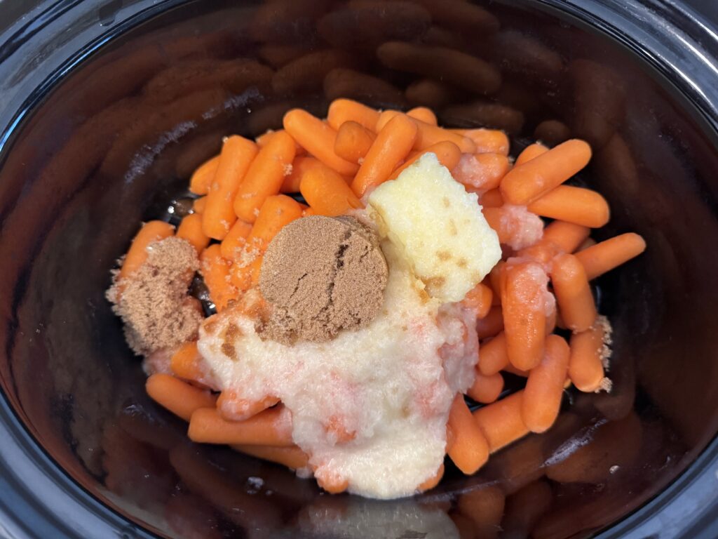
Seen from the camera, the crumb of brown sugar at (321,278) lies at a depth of 37.1 cm.
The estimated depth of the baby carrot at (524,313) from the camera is 39.1 cm.
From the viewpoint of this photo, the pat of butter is 37.1 cm away.
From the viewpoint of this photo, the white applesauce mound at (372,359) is 38.1 cm away.
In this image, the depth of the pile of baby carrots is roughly 41.5 cm.
